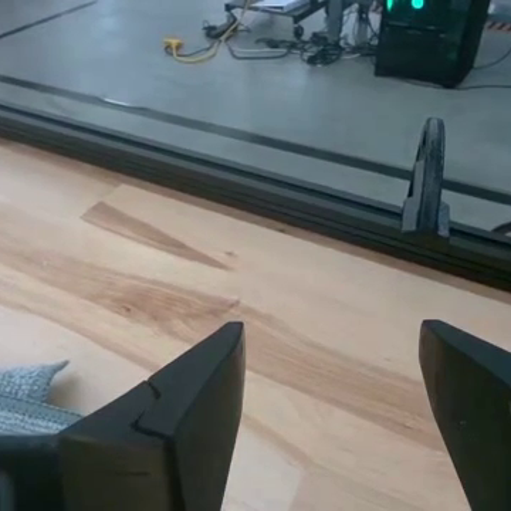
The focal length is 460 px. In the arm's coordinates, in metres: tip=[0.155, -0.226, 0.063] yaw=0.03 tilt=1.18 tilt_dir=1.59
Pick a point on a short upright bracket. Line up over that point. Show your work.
Short upright bracket: pixel (429, 176)
Going straight down, the gripper lands at: (309, 479)
Error right in the image ≈ 0.064 m
Error up in the image ≈ 0.135 m
Image right, in the arm's axes = (cos(yaw), sin(yaw)) = (cos(0.03), sin(0.03)) = (1.000, 0.030)
Image up, in the arm's axes = (-sin(yaw), cos(yaw)) = (-0.030, 1.000)
Move = error right × image right + error up × image up = 0.064 × (1.000, 0.030) + 0.135 × (-0.030, 1.000) = (0.060, 0.137) m
Goal = tip + move = (0.155, -0.226) + (0.060, 0.137) = (0.215, -0.089) m
Length of the move = √(0.060² + 0.137²) = 0.150 m
Lined up before moving (within 0.02 m)? 0.150 ≥ 0.02, so no
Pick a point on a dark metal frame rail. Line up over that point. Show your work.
Dark metal frame rail: pixel (260, 192)
Going straight down, the gripper lands at: (309, 479)
Error right in the image ≈ -0.024 m
Error up in the image ≈ 0.161 m
Image right, in the arm's axes = (cos(yaw), sin(yaw)) = (cos(0.03), sin(0.03)) = (1.000, 0.030)
Image up, in the arm's axes = (-sin(yaw), cos(yaw)) = (-0.030, 1.000)
Move = error right × image right + error up × image up = -0.024 × (1.000, 0.030) + 0.161 × (-0.030, 1.000) = (-0.029, 0.160) m
Goal = tip + move = (0.155, -0.226) + (-0.029, 0.160) = (0.126, -0.066) m
Length of the move = √((-0.029)² + 0.160²) = 0.163 m
Lined up before moving (within 0.02 m)? 0.163 ≥ 0.02, so no
